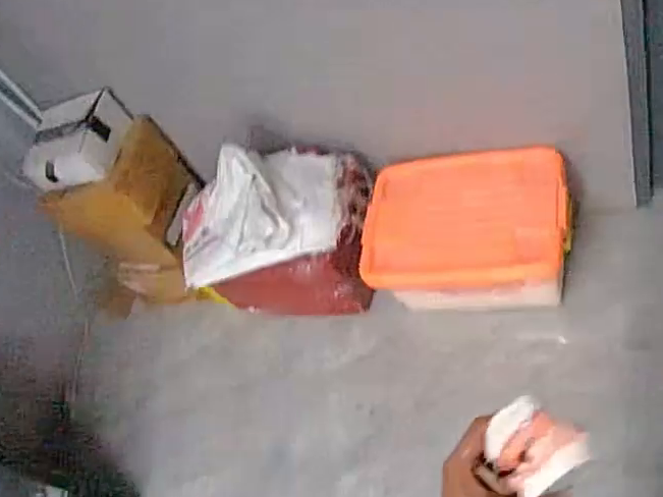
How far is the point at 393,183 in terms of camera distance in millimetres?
1582

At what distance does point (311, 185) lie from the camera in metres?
1.603

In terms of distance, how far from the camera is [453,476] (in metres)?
0.463

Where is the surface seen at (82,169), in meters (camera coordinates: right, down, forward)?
(-0.758, -0.226, 1.737)

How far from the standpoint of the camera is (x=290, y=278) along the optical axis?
5.205 ft

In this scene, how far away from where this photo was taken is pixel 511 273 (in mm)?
1440

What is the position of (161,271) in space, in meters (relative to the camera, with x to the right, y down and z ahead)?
(-0.532, 0.062, 1.876)

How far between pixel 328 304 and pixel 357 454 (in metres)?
0.430

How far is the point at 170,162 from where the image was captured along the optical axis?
1.773 meters

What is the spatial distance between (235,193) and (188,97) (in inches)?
12.59

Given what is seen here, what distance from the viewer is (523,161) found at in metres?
1.441

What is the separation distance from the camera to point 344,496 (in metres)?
1.737

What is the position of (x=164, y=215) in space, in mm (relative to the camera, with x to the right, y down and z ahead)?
(-515, -100, 1840)

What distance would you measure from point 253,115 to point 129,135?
1.239 ft

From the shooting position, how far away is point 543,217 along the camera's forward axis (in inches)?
54.74
